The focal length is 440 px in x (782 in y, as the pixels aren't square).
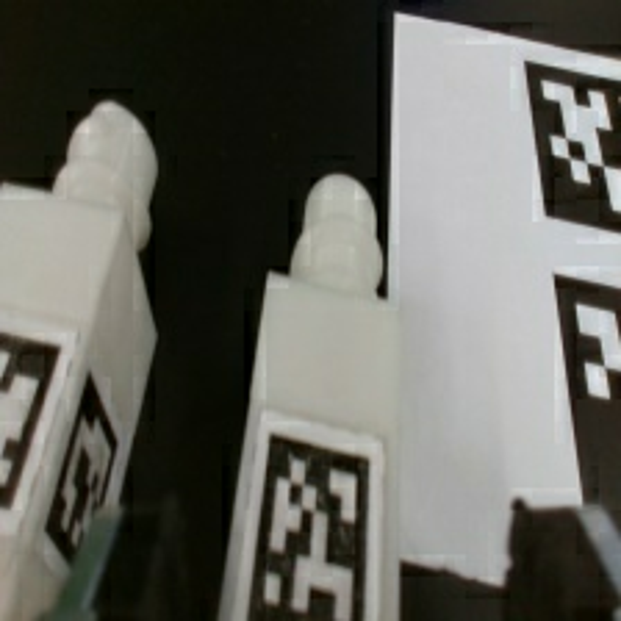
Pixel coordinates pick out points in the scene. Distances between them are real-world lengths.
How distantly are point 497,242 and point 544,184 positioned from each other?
0.086 feet

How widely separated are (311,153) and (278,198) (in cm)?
1.7

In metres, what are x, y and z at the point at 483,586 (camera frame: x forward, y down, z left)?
(0.107, 0.038, -0.041)

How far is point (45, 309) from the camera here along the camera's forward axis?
0.094 metres

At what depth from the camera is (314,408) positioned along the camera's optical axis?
0.289 ft

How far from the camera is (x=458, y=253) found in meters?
0.143

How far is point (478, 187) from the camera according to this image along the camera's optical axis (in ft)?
0.503

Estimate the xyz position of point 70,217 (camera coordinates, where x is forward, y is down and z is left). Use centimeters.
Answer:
(10.2, -1.1, 5.7)

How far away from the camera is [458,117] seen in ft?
0.543

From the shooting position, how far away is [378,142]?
15.9cm

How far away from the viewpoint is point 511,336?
132 millimetres

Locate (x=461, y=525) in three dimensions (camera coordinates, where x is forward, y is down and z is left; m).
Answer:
(0.112, 0.031, -0.037)

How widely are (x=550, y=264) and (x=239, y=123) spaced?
109 mm

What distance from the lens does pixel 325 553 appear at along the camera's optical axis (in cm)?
7.8

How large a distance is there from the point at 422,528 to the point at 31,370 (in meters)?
0.091

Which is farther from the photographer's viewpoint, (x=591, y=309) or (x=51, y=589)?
(x=591, y=309)

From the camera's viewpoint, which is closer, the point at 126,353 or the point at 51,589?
the point at 51,589

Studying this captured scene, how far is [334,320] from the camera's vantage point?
0.096 m

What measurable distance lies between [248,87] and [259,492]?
0.109 m

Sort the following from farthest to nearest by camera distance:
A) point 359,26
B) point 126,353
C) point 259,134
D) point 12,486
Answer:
point 359,26, point 259,134, point 126,353, point 12,486

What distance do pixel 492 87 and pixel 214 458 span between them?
132 mm

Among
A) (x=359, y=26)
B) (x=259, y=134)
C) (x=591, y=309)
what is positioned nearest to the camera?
(x=591, y=309)
